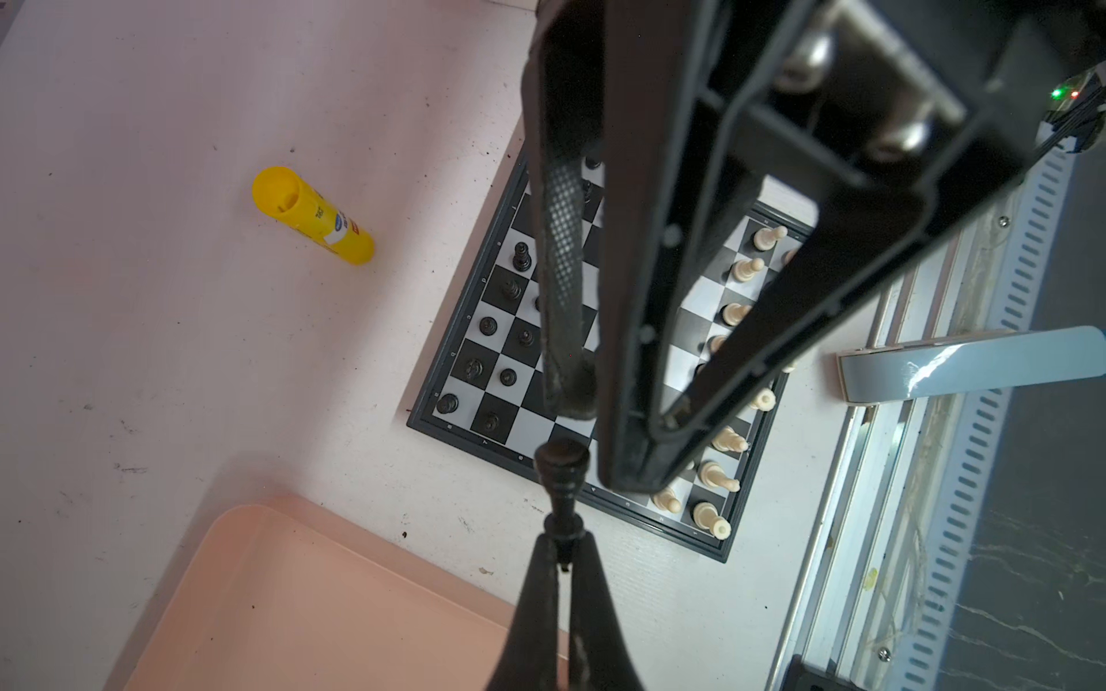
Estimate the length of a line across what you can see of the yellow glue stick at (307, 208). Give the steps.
Actual size ≈ 9.0 cm
Edge pixels: (255, 178), (374, 248)
Size in pixels = √((374 − 255)² + (248 − 178)²) = 138 px
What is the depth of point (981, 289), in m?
0.333
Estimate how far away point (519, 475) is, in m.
0.295
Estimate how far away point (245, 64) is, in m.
0.296
